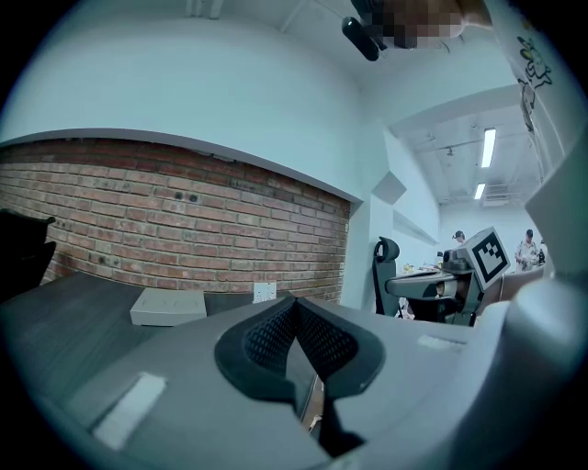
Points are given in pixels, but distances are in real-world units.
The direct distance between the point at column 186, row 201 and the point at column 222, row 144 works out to 30cm.
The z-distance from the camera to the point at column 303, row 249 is 85cm.
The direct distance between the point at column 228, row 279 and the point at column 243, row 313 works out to 65cm.
